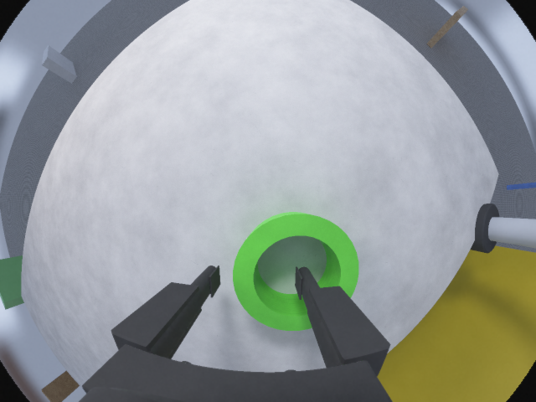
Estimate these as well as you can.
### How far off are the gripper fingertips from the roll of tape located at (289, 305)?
5 cm

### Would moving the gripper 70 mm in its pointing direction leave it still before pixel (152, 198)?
No

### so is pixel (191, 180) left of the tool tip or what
Yes

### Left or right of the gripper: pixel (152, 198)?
Left

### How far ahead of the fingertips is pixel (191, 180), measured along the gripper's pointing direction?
4 cm

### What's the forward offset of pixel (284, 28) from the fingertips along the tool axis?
4 cm

